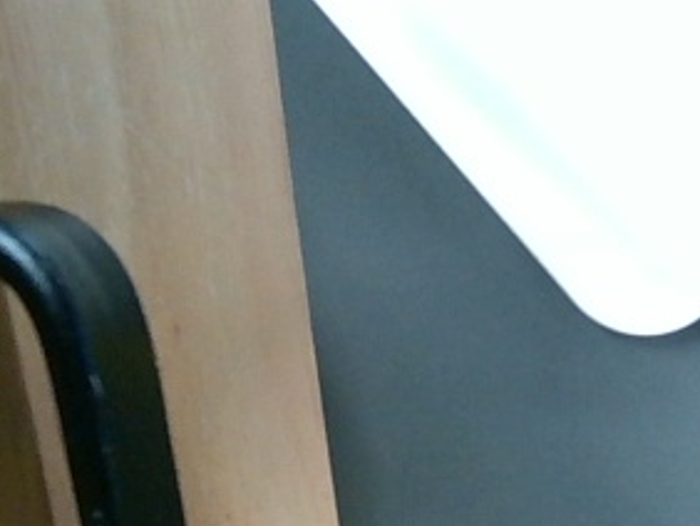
[request] What is the true 3D distance from the spot at (423,13) to the handle seen at (127,492)?
[reply] 29.7 centimetres
[request] Judge whether the spot at (467,301) lies more than 30 centimetres away from the camera.
[reply] yes
[request] Okay, the handle seen at (127,492) versus the spot at (177,219): which one's closer to the camera?
[reply] the handle seen at (127,492)
[request] depth from camera for the spot at (529,341)
[reply] 38.0 centimetres
